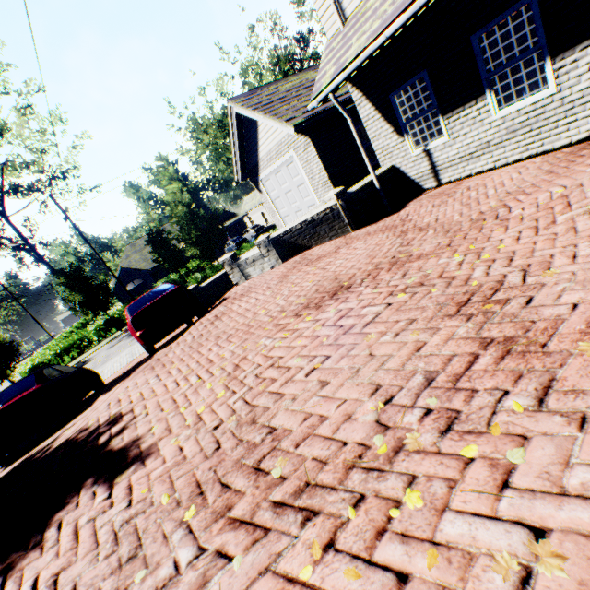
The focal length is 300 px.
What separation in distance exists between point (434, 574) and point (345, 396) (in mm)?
1307

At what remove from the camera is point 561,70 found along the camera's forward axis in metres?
5.08

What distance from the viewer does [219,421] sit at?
3123 mm

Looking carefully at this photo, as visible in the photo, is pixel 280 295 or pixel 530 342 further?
pixel 280 295

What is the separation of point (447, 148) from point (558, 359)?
6.82 meters

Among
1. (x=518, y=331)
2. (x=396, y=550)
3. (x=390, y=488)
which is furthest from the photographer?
(x=518, y=331)

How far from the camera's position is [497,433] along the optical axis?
5.66 ft

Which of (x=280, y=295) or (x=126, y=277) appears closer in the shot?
(x=280, y=295)

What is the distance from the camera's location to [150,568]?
2023 mm

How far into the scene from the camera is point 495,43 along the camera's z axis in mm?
5758

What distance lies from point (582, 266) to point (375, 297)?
1979 millimetres

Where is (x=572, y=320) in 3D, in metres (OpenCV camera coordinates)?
(2.05, 0.19, 2.18)

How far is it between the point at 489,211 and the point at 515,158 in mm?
2679

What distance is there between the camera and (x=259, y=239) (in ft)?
26.5

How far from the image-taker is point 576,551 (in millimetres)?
1192

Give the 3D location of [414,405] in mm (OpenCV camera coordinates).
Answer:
(877, 809, 2166)

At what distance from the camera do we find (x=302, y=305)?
189 inches

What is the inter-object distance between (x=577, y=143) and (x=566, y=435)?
6.76 m

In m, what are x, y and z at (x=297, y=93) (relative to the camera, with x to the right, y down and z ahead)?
(0.09, -7.75, 11.34)

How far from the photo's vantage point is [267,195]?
14.3 m

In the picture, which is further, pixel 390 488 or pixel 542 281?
pixel 542 281

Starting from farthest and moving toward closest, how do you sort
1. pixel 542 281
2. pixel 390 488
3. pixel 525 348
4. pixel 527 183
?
1. pixel 527 183
2. pixel 542 281
3. pixel 525 348
4. pixel 390 488

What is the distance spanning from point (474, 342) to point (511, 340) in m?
0.25
